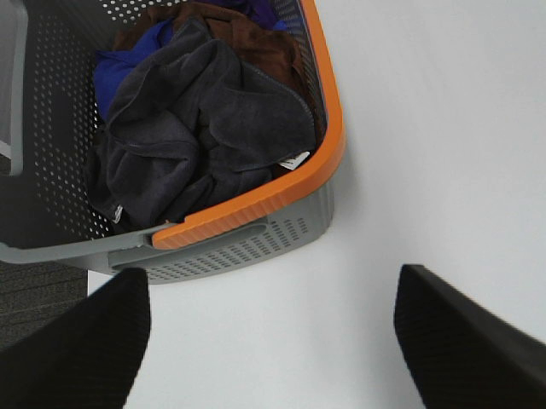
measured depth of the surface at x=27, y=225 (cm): 32.9
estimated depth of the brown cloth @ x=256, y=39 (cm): 44.7
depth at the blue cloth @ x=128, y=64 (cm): 48.4
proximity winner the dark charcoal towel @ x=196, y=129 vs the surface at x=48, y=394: surface at x=48, y=394
